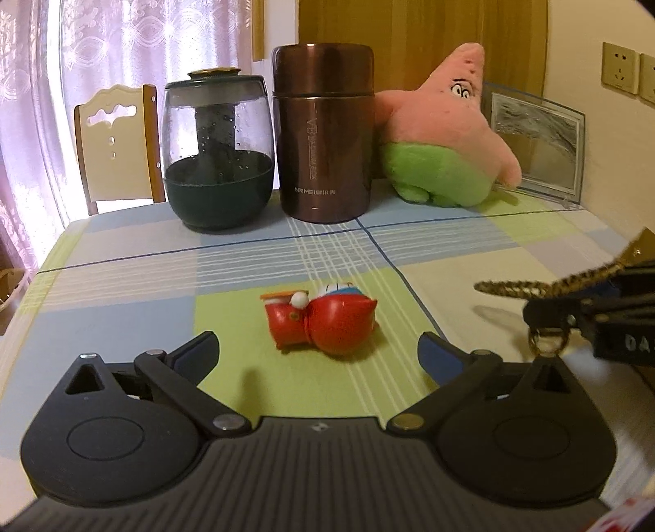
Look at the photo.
In the actual world, the point at 170,191 is how far from the point at 383,113? I need it in inches.
Just about 10.3in.

Tell me if the point at 461,273 is nearer to the camera than 20in.
Yep

The point at 319,134 and the point at 539,70: how much farther off is the second one? I need it in inches.
by 4.4in

Less than 8in from the camera: is that where the point at 579,246 is?
Nope

Guess how far the point at 343,59 is from the lens. I need it in inches.
The camera is 9.9in from the point at 343,59.

